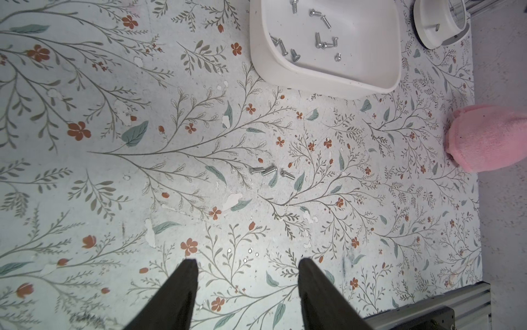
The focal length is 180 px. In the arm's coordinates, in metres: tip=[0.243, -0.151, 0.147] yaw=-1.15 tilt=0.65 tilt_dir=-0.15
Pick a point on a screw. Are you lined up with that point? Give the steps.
Screw: at (280, 43)
Where the gripper would land if lowered vertically: (207, 216)
Gap right in the picture ~ 0.105 m
Gap up in the picture ~ 0.231 m
Picture right, in the arm's axes = (cos(yaw), sin(yaw)) = (cos(-1.15), sin(-1.15)) = (0.408, -0.913)
Picture up, in the arm's axes = (-sin(yaw), cos(yaw)) = (0.913, 0.408)
Move = gap right * picture right + gap up * picture up = 0.105 * (0.408, -0.913) + 0.231 * (0.913, 0.408) = (0.254, -0.002) m
New position = tip + move = (0.243, -0.151) + (0.254, -0.002) = (0.497, -0.153) m
Length of the move = sqrt(0.254**2 + (-0.002)**2) = 0.254 m
Lined up (within 0.02 m)? 0.254 >= 0.02, so no
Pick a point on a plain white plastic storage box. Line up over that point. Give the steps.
Plain white plastic storage box: at (363, 21)
Where the gripper would land if lowered vertically: (207, 216)
Gap right in the picture ~ 0.261 m
Gap up in the picture ~ 0.299 m
Picture right, in the arm's axes = (cos(yaw), sin(yaw)) = (cos(-1.15), sin(-1.15)) = (0.408, -0.913)
Picture up, in the arm's axes = (-sin(yaw), cos(yaw)) = (0.913, 0.408)
Move = gap right * picture right + gap up * picture up = 0.261 * (0.408, -0.913) + 0.299 * (0.913, 0.408) = (0.379, -0.116) m
New position = tip + move = (0.243, -0.151) + (0.379, -0.116) = (0.622, -0.267) m
Length of the move = sqrt(0.379**2 + (-0.116)**2) = 0.396 m
Lined up already (within 0.02 m)? 0.396 >= 0.02, so no
